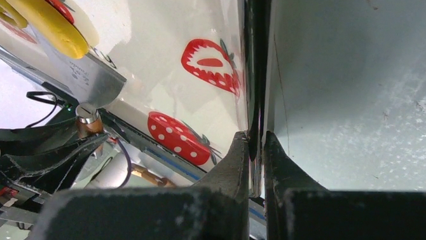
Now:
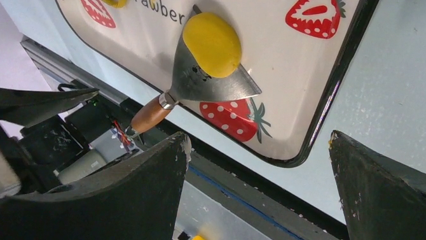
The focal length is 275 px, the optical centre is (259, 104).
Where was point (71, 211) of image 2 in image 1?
on the gripper
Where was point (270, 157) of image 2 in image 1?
hidden
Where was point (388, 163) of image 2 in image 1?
on the gripper
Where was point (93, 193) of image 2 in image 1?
on the gripper
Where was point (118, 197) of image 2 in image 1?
on the gripper
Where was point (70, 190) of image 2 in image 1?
on the gripper
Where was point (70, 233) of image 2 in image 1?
on the gripper
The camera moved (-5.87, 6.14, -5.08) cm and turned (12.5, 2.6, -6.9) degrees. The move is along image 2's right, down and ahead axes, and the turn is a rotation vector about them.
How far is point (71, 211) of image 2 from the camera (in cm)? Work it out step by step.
In image 1: it moves with the camera, so can't triangulate
Depth ≈ 5.7 cm
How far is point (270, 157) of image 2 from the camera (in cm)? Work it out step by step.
In image 1: hidden, so can't triangulate
Depth ≈ 26.8 cm
